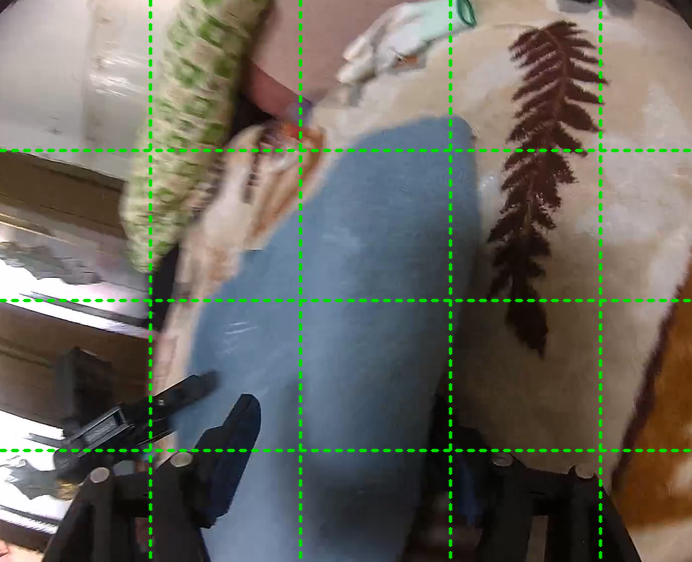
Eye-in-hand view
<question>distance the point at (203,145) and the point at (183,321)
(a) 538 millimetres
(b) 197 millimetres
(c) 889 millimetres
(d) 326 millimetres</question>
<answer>(d) 326 millimetres</answer>
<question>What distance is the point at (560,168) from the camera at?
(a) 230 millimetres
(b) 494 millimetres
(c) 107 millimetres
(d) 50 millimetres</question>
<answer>(c) 107 millimetres</answer>
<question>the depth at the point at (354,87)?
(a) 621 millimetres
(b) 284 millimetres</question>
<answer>(b) 284 millimetres</answer>
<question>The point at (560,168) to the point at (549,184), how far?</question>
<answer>11 millimetres</answer>
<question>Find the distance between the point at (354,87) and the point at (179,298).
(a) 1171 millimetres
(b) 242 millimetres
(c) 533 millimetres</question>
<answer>(c) 533 millimetres</answer>
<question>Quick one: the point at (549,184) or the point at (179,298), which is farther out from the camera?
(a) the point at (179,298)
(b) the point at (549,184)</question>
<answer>(a) the point at (179,298)</answer>
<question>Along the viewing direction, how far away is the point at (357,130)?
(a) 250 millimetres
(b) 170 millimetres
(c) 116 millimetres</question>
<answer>(a) 250 millimetres</answer>
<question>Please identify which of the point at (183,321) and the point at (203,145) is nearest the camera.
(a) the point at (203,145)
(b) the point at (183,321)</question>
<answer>(a) the point at (203,145)</answer>
